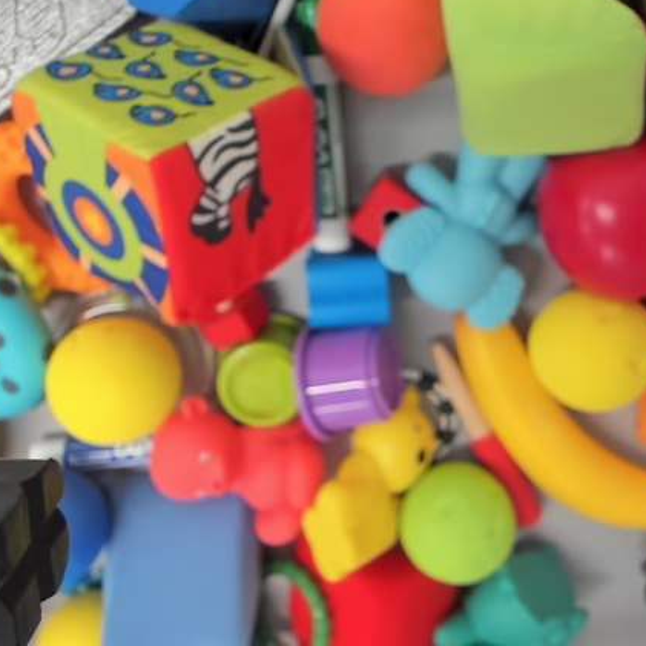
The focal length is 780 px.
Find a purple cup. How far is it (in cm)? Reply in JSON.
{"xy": [346, 379], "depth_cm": 37.0}
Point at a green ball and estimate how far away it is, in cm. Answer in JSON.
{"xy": [458, 522], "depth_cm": 38.9}
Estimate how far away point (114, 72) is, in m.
0.280
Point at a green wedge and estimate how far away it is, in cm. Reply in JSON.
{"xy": [531, 48], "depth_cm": 28.1}
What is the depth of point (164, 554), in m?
0.407
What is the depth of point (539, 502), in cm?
44.1
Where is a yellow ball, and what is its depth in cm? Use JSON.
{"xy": [112, 379], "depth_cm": 36.3}
